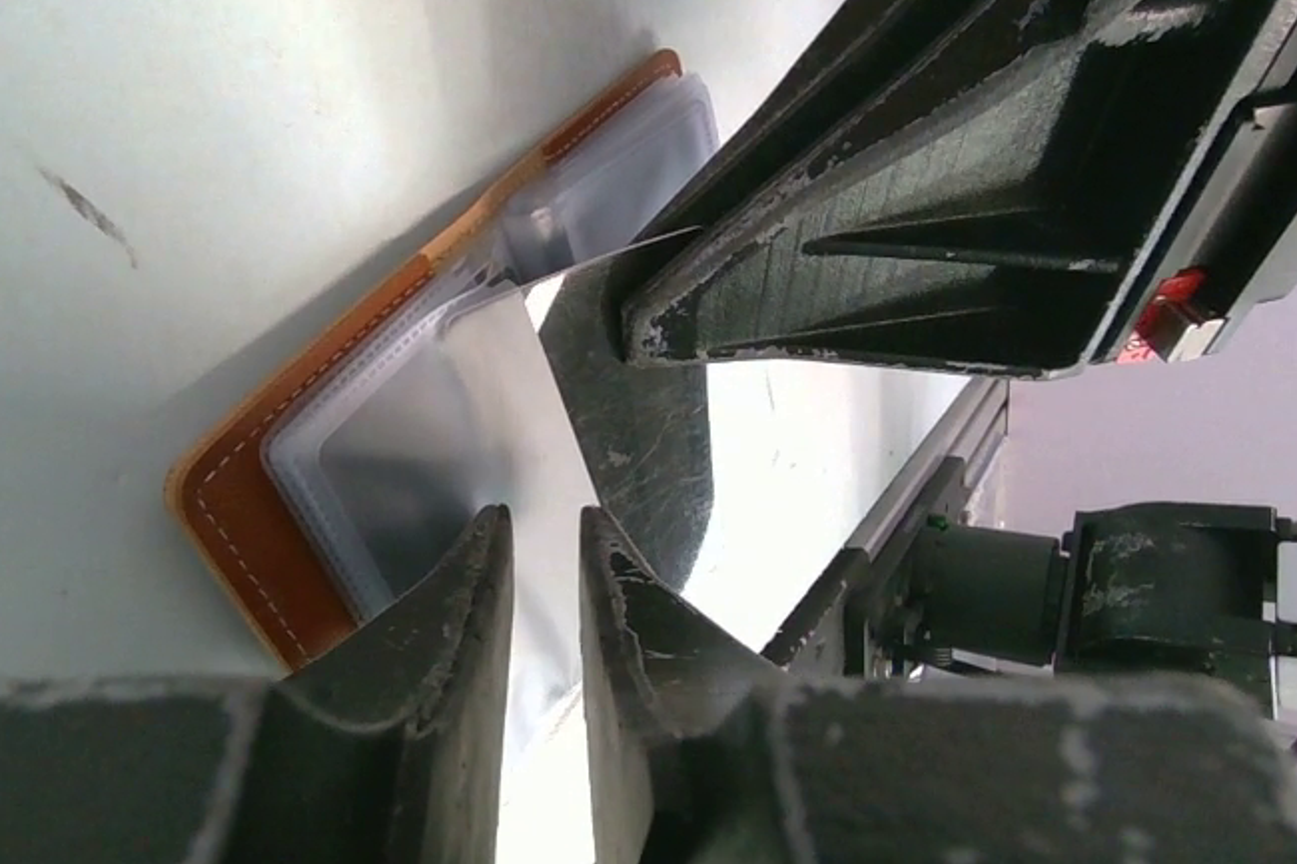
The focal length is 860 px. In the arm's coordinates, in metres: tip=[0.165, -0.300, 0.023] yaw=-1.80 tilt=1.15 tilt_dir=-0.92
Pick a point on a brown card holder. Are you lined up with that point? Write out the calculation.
Brown card holder: pixel (234, 515)
Going straight down, the gripper lands at: (459, 513)
Gap right in the picture ≈ -0.050 m
Gap up in the picture ≈ 0.009 m
Picture right, in the arm's axes = (cos(yaw), sin(yaw)) = (cos(-1.80), sin(-1.80)) = (-0.227, -0.974)
Picture up, in the arm's axes = (-sin(yaw), cos(yaw)) = (0.974, -0.227)
Move = gap right × picture right + gap up × picture up = -0.050 × (-0.227, -0.974) + 0.009 × (0.974, -0.227) = (0.020, 0.047) m
Goal = tip + move = (0.165, -0.300) + (0.020, 0.047) = (0.185, -0.253) m
Length of the move = √(0.020² + 0.047²) = 0.051 m
Lined up (within 0.02 m)? 0.051 ≥ 0.02, so no
